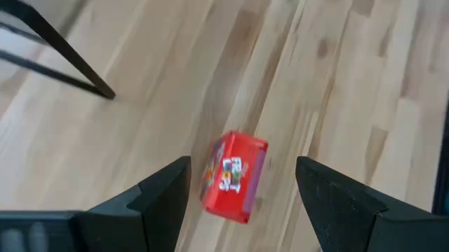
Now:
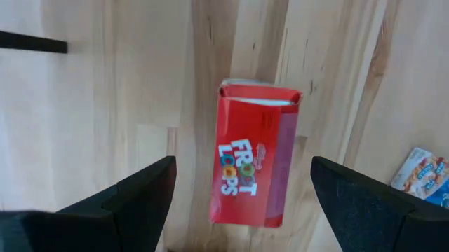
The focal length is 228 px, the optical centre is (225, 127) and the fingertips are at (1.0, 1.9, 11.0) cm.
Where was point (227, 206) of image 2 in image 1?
[220, 197]
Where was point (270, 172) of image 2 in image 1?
[248, 180]
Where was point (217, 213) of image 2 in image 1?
[213, 202]
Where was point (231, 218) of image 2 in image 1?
[221, 207]
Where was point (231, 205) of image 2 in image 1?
[223, 197]
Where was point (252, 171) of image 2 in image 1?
[239, 177]
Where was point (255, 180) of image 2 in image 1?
[239, 183]
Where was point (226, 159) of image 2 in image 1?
[226, 166]
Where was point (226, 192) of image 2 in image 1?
[222, 187]
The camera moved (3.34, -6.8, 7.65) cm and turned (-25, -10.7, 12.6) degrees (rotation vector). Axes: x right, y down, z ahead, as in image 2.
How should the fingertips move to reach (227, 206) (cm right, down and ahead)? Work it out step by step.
Match in image 1: (220, 197)
Lens distortion: small
Without the rotation = (220, 197) rotated by (25, 10.7, -12.6) degrees = (267, 91)
Parallax in y = 91 - 206 = -115 px
Pixels from centre = 91 - 127 = -36 px
Depth = (focal length * move down - pixels from centre * move ahead) / parallax = (228 * (-6.8) - (-36) * 7.65) / (-115) = (-1550.4 - (-275.4)) / (-115) = -1275 / (-115) = 11.1 cm
Right of the camera = (x - centre x) * depth / focal length = (227 - 225) * 11.1 / 228 = 0.1 cm
Down from the camera = (y - centre y) * depth / focal length = (206 - 127) * 11.1 / 228 = 3.8 cm
Offset = (right, down, depth) - fingertips = (0.1, 3.8, 11.1) - (1.0, 1.9, 11.0) = (-0.9, 1.9, 0.1) cm
Would closing now pinch that exact spot? no
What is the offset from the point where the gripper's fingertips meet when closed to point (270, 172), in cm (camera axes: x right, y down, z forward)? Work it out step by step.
Match in image 1: (248, 180)
Lens distortion: small
Without the rotation = (248, 180) rotated by (25, 10.7, -12.6) degrees = (293, 68)
Parallax in y = 68 - 172 = -104 px
Pixels from centre = 68 - 127 = -59 px
Depth = (focal length * move down - pixels from centre * move ahead) / parallax = (228 * (-6.8) - (-59) * 7.65) / (-104) = (-1550.4 - (-451.35)) / (-104) = -1099.05 / (-104) = 10.6 cm
Right of the camera = (x - centre x) * depth / focal length = (270 - 225) * 10.6 / 228 = 2.1 cm
Down from the camera = (y - centre y) * depth / focal length = (172 - 127) * 10.6 / 228 = 2.1 cm
Offset = (right, down, depth) - fingertips = (2.1, 2.1, 10.6) - (1.0, 1.9, 11.0) = (1.1, 0.2, -0.4) cm
Would closing now pinch that exact spot? yes
